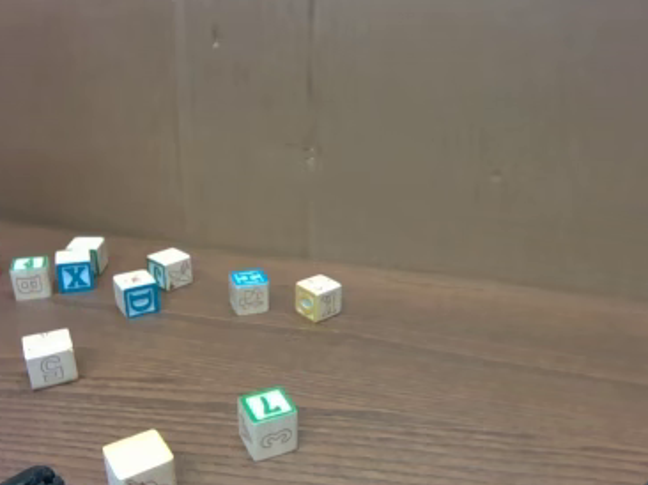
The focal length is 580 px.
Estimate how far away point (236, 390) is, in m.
0.423
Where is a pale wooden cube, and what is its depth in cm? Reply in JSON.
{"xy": [317, 291], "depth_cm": 50.8}
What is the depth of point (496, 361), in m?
0.479
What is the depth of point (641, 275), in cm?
59.0
